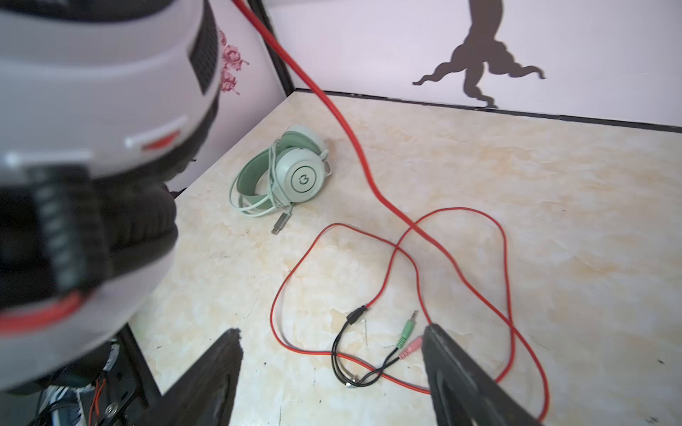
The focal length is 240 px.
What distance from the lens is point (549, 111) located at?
0.472 meters

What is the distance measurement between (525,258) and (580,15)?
14.88 inches

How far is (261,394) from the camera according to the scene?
306mm

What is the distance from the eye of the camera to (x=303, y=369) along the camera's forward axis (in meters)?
0.309

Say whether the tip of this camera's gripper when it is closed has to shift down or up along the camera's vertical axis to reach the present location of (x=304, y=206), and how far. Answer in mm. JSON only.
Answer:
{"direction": "up", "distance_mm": 41}

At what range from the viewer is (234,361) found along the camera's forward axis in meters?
0.090

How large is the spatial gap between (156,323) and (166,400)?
463 mm

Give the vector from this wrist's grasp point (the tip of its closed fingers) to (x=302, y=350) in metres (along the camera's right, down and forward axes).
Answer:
(-0.037, 0.138, 0.227)

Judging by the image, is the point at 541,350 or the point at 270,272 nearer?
the point at 541,350

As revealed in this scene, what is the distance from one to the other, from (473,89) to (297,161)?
0.424 metres

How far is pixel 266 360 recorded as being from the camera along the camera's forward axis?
12.94 inches

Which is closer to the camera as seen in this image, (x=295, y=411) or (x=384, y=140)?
(x=295, y=411)

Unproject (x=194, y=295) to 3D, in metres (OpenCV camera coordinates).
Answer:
(-0.244, 0.157, 0.430)

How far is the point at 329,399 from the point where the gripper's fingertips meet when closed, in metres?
0.253

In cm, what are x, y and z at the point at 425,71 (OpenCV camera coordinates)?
(22.5, -29.1, 57.0)

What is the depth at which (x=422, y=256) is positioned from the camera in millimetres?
354

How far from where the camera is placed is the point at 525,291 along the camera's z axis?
11.50 inches

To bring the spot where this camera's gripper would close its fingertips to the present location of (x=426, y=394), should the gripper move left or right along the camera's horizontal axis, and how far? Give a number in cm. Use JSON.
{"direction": "right", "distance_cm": 10.5}

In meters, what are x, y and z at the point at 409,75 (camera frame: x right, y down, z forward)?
(0.197, -0.296, 0.598)

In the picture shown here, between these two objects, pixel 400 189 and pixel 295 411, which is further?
pixel 400 189

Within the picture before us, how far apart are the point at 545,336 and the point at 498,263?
84 millimetres

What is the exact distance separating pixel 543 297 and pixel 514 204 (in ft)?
0.434

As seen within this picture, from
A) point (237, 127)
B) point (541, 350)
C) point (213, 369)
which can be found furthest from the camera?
point (237, 127)

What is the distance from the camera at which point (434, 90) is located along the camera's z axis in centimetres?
58.2

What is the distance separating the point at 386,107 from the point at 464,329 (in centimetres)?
49.8

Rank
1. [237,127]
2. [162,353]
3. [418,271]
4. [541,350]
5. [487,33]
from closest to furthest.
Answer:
[541,350]
[418,271]
[162,353]
[487,33]
[237,127]

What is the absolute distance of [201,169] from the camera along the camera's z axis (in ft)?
2.418
